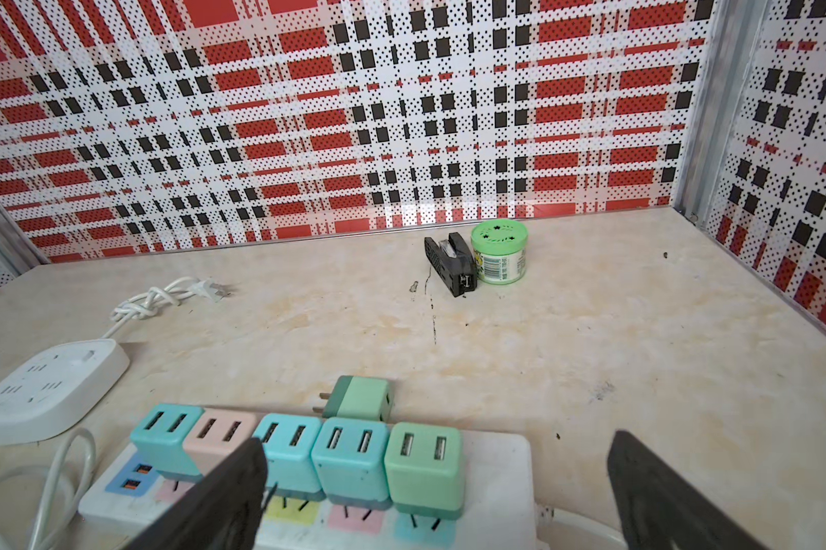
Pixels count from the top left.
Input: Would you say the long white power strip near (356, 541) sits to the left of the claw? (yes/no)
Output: yes
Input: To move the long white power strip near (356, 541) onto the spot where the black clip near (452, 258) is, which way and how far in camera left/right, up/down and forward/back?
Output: right: 0.067 meters; up: 0.150 meters; forward: 0.232 meters
